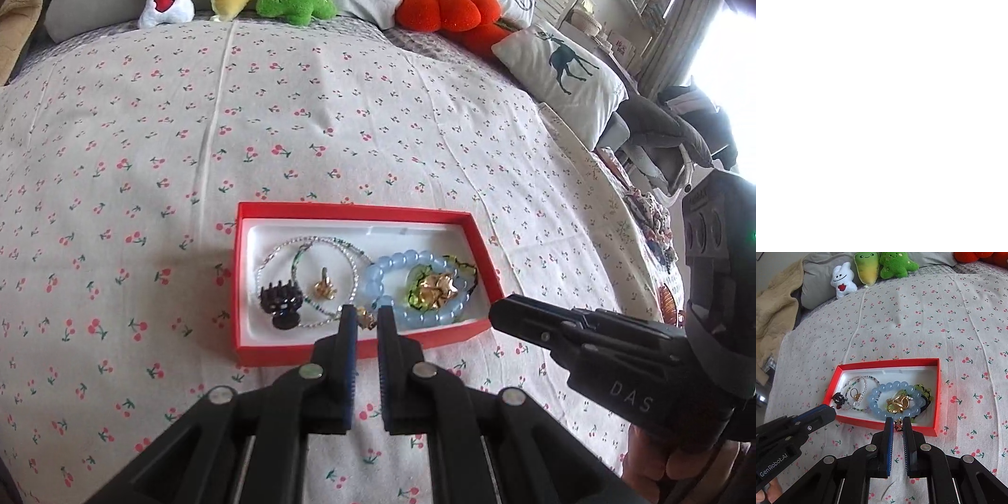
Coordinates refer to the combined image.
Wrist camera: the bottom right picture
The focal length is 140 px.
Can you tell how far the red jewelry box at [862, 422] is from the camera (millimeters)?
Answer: 180 millimeters
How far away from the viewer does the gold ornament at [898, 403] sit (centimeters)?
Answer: 17.4 centimeters
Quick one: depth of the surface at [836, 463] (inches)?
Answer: 2.6 inches
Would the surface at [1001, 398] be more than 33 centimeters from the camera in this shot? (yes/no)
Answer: no
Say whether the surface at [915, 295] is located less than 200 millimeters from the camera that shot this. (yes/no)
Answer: no
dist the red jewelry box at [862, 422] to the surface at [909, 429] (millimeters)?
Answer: 99 millimeters
